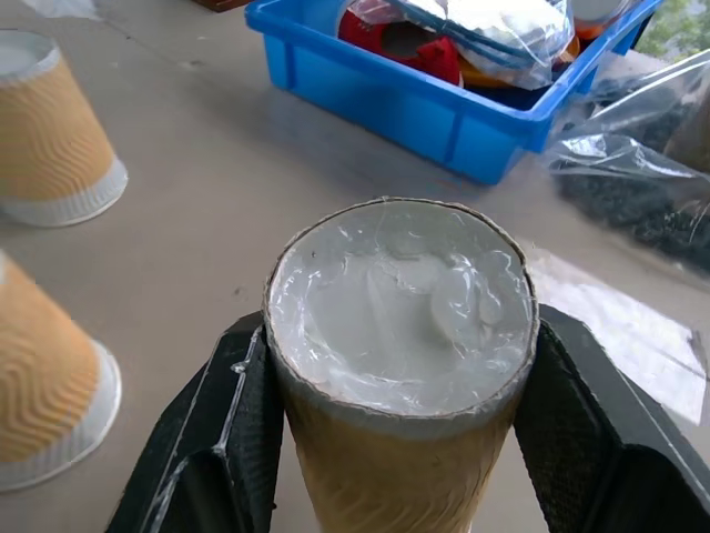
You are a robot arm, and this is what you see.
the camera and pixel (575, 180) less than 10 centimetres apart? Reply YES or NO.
NO
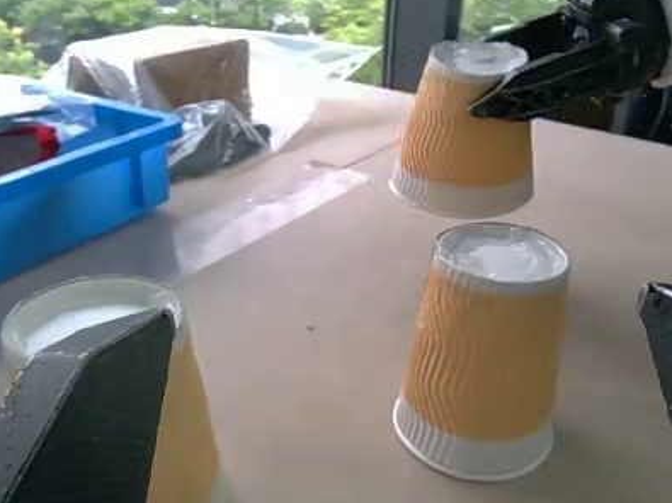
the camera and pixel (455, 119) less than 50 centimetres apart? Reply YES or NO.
YES
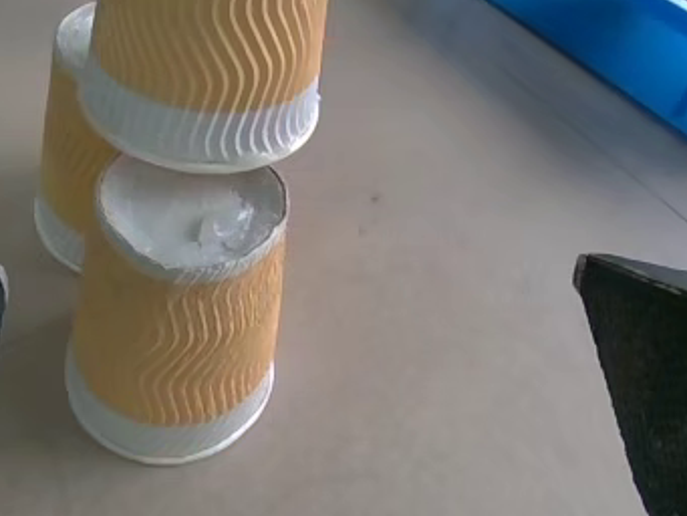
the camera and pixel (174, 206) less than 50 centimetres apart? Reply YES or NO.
YES
